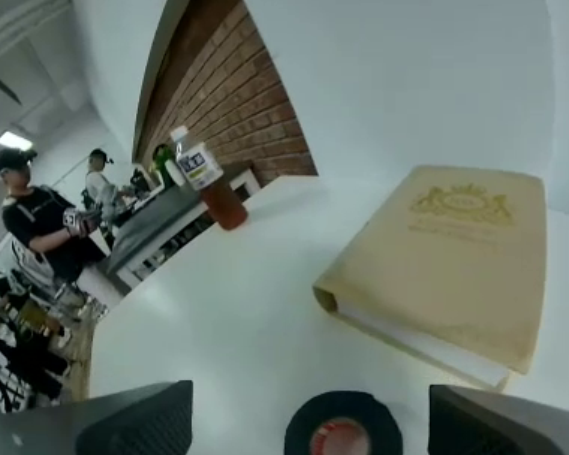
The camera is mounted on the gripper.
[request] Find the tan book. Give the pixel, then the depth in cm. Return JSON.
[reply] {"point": [463, 267], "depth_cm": 15.4}
